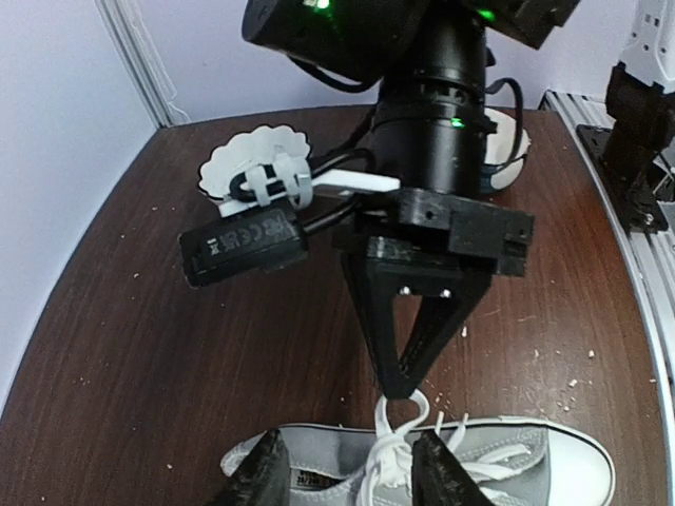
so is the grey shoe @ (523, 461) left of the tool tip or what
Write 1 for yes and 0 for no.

0

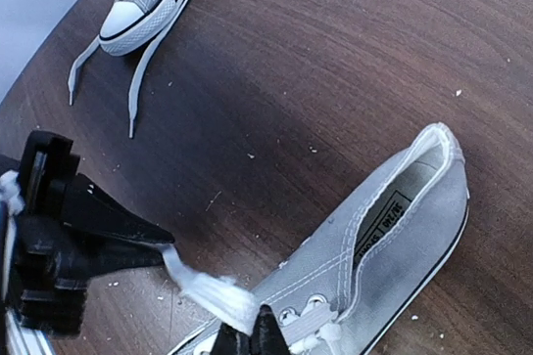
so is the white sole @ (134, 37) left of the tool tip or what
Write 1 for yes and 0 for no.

1

